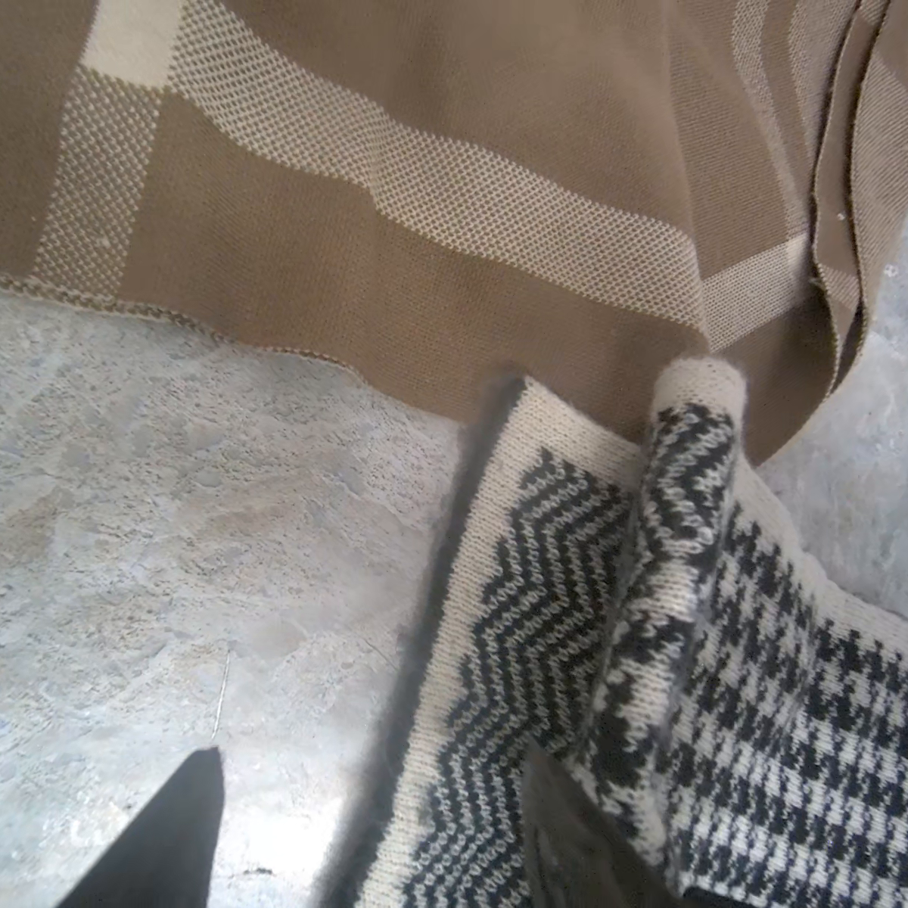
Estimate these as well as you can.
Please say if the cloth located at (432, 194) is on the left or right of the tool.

right

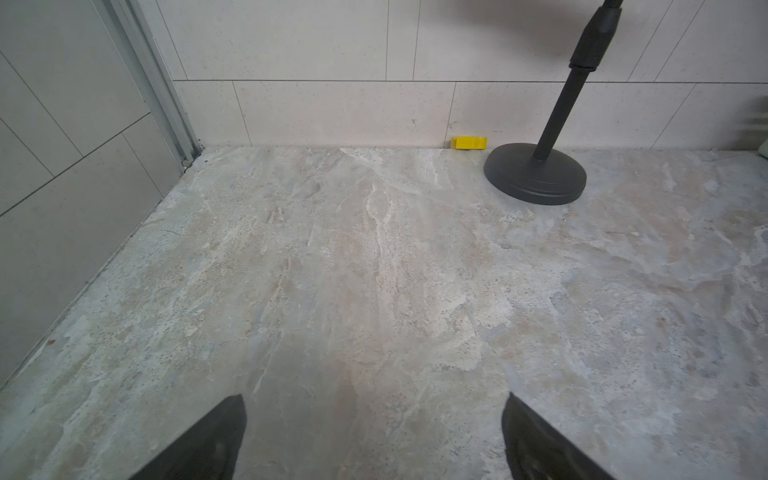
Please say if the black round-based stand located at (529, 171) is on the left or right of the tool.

right

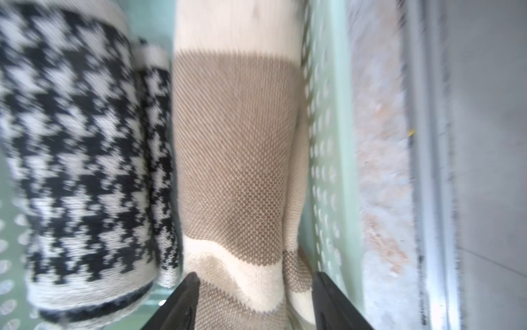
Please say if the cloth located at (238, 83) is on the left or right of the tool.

left

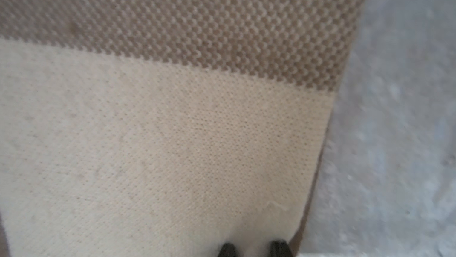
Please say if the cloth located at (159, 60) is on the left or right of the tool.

left

